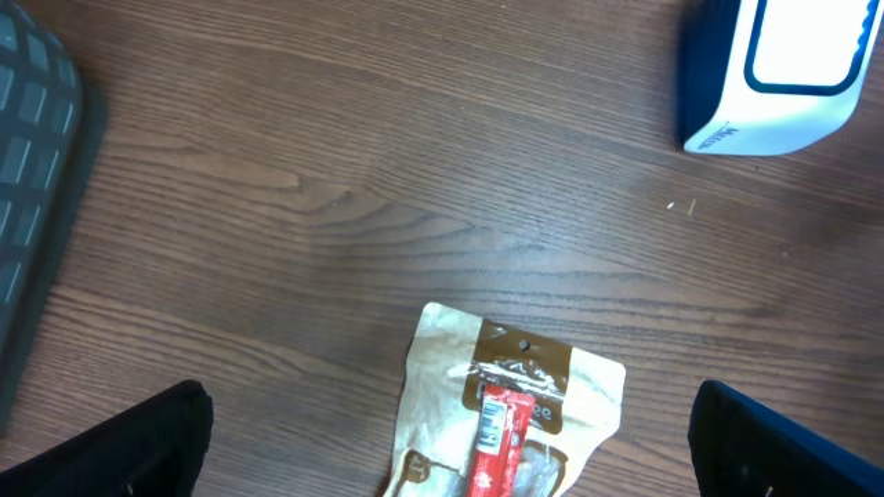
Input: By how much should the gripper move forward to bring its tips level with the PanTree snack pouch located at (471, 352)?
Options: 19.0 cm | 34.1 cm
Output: 19.0 cm
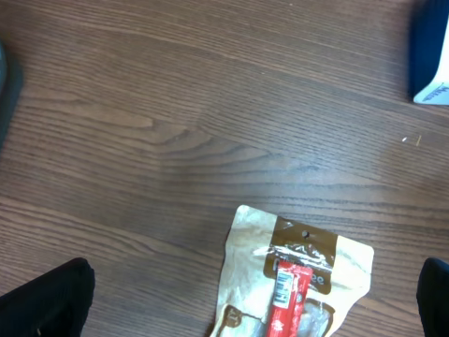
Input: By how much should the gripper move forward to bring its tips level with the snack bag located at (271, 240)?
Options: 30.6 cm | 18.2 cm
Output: 18.2 cm
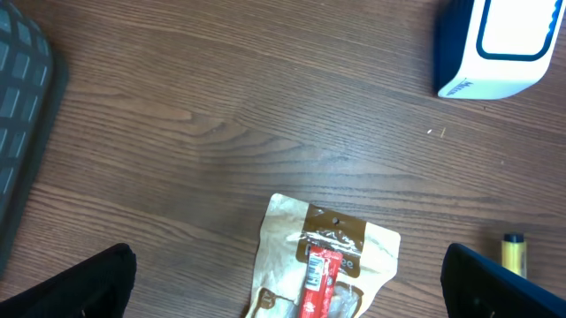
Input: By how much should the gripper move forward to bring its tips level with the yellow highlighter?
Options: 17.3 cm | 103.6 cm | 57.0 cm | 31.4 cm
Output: 17.3 cm
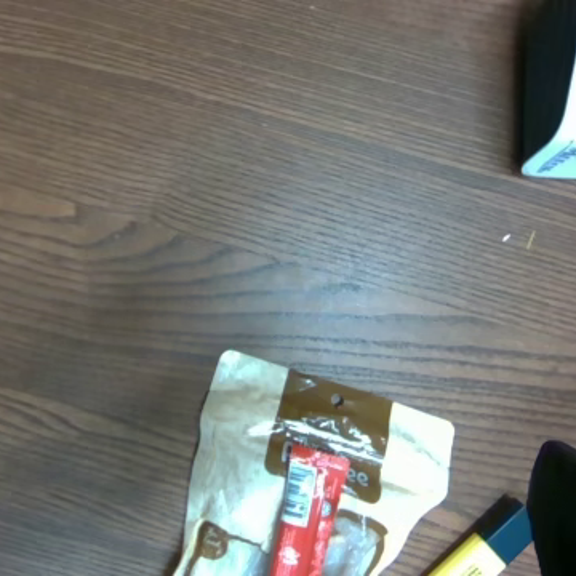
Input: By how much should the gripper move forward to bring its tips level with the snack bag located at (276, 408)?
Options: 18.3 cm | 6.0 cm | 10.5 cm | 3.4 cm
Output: 18.3 cm
